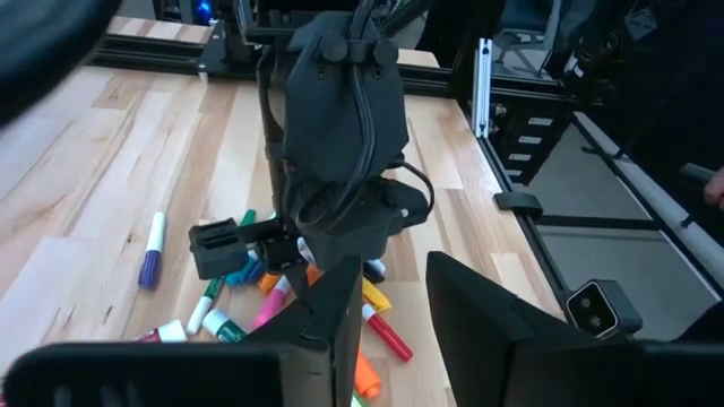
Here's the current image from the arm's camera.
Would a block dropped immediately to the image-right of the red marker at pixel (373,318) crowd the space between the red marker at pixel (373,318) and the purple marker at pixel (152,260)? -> No
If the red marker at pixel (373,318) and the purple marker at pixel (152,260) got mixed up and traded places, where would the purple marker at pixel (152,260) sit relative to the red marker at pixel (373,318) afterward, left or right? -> Right
